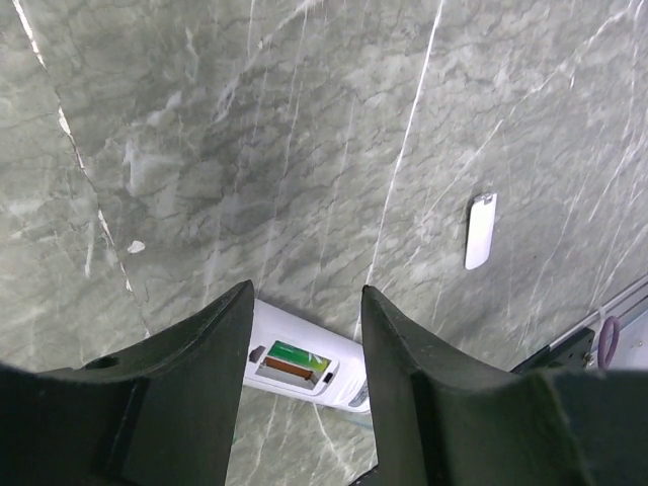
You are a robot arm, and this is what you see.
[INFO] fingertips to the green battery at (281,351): 7.8 cm
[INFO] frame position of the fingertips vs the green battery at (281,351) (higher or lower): higher
